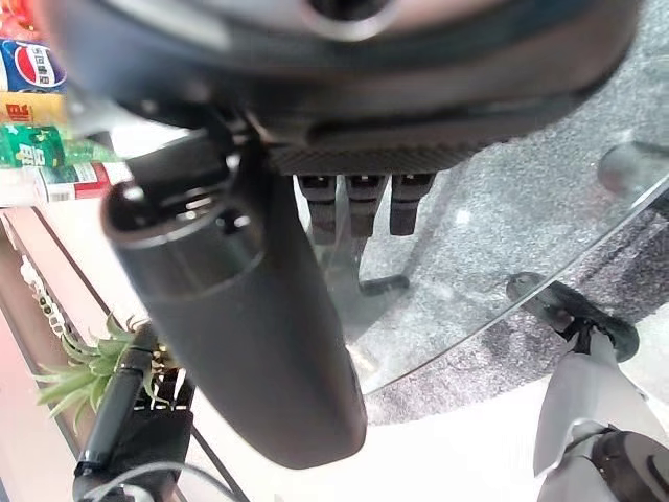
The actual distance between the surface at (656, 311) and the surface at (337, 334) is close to 634 mm.
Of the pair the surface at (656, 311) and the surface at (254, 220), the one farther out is the surface at (656, 311).
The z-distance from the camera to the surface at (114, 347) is 309 mm.
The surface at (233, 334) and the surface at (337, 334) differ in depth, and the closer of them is the surface at (233, 334).
